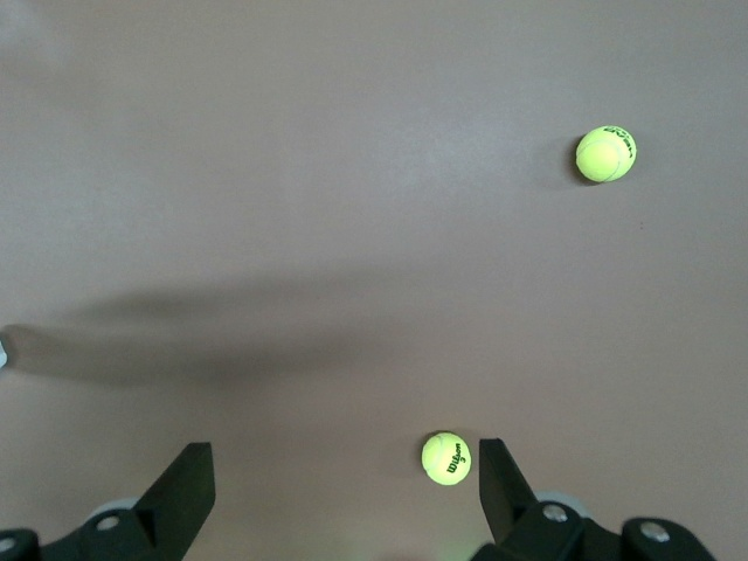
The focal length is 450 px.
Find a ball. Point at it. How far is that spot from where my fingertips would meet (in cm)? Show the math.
Where the fingertips would meet: pixel (347, 447), depth ~ 16.4 cm
Ball: pixel (605, 151), depth ~ 52.8 cm
Ahead = object depth - fingertip depth = 52.8 - 16.4 = 36.4 cm
Right of the fingertips ~ 28.0 cm
Down from the fingertips ~ -21.4 cm
Straight-line distance = sqrt(ahead**2 + right**2 + down**2) = sqrt(36.4**2 + 28.0**2 + (-21.4)**2) = 50.7 cm
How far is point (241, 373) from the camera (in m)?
0.659
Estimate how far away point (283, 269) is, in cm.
62.8
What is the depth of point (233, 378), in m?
0.660
